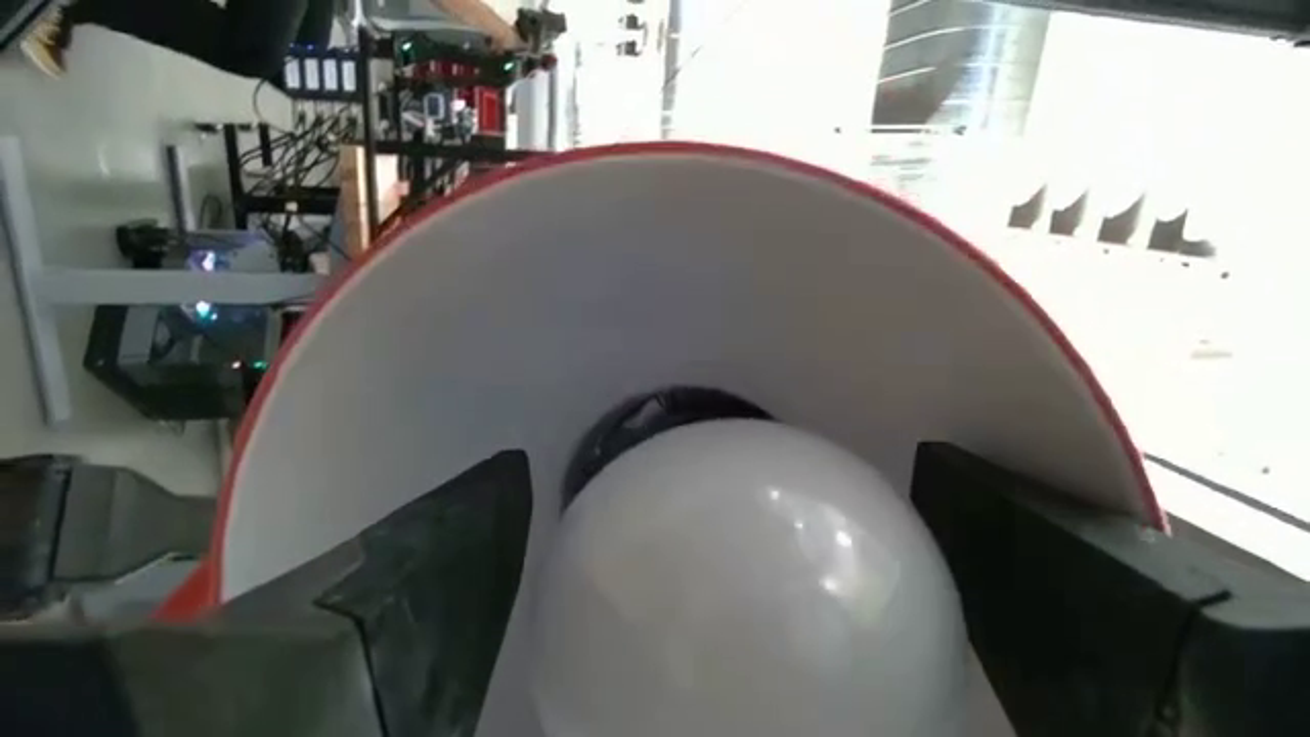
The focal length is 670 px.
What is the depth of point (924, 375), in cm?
9.6
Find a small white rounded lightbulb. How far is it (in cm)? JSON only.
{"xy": [741, 553], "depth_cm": 7.6}
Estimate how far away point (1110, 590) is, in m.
0.066
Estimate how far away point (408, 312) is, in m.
0.094
